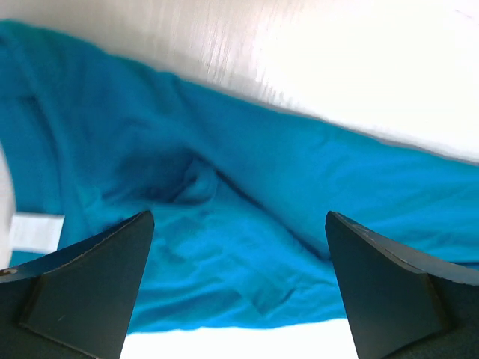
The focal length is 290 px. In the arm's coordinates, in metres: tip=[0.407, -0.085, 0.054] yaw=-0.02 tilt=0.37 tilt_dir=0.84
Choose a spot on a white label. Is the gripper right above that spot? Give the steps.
White label: at (34, 230)
Going straight down, the gripper lands at: (225, 181)
Offset right in the image ≈ -0.110 m
Offset up in the image ≈ -0.014 m
Image right, in the arm's axes = (cos(yaw), sin(yaw)) = (cos(-0.02), sin(-0.02)) = (1.000, -0.020)
Image up, in the arm's axes = (-sin(yaw), cos(yaw)) = (0.020, 1.000)
Move = offset right × image right + offset up × image up = -0.110 × (1.000, -0.020) + (-0.014) × (0.020, 1.000) = (-0.110, -0.012) m
New position = tip + move = (0.407, -0.085) + (-0.110, -0.012) = (0.297, -0.097) m
Distance to move = √((-0.110)² + (-0.012)²) = 0.111 m
Lined up (within 0.02 m)? 0.111 ≥ 0.02, so no
